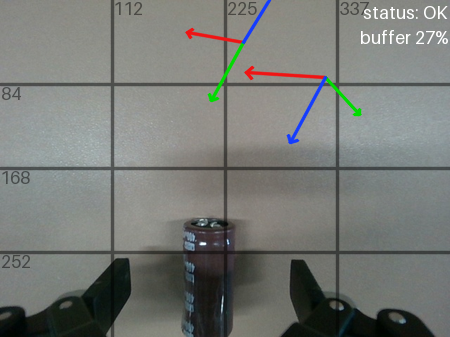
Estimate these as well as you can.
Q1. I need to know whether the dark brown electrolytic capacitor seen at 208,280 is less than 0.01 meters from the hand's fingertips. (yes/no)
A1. No.

